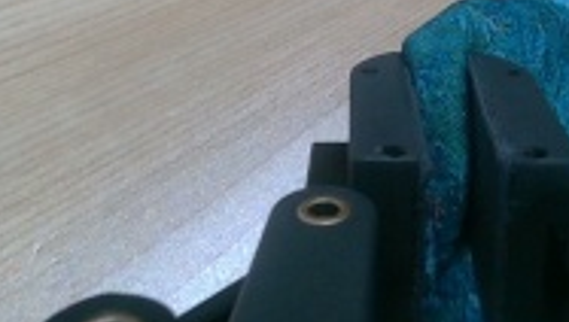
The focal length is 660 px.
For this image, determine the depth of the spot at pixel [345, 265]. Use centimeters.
approximately 6.6 centimeters

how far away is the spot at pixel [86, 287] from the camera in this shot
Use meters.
approximately 0.138 meters

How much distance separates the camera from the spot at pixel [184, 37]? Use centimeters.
approximately 17.4 centimeters

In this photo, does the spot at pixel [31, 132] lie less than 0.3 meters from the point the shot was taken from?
yes

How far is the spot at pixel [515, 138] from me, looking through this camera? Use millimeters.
approximately 81 millimeters

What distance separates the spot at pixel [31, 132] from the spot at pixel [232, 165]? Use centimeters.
approximately 4.5 centimeters

